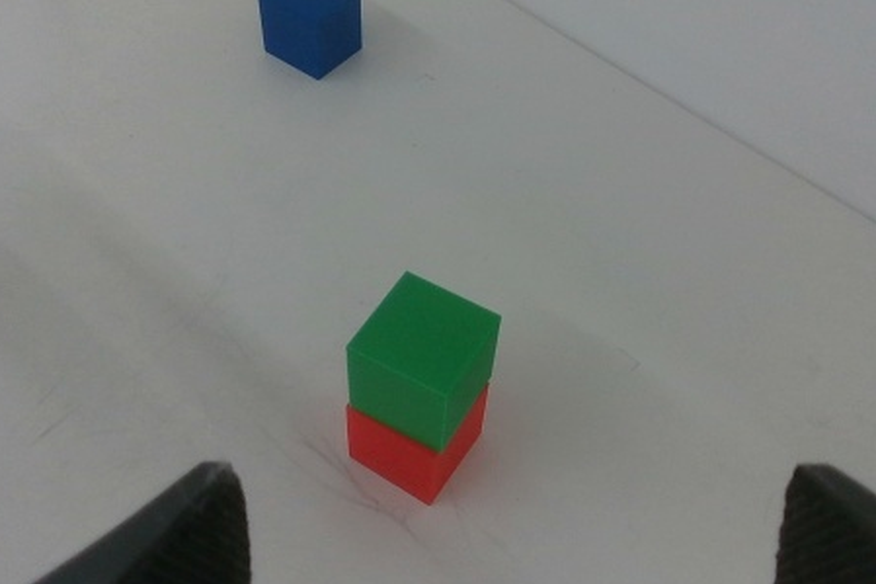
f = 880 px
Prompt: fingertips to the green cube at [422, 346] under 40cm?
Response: Yes

